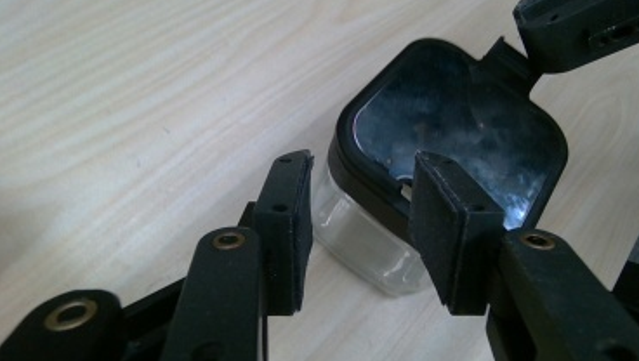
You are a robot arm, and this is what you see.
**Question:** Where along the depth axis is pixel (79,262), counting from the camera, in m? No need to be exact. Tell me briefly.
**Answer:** Maybe 0.17 m.

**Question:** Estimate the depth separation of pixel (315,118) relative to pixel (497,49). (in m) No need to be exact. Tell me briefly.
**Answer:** About 0.08 m.

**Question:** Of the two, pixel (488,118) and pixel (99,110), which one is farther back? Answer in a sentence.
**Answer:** That would be pixel (99,110).

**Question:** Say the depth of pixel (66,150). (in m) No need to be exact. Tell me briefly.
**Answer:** Estimated at 0.19 m.

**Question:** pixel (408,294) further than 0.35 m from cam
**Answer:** No.

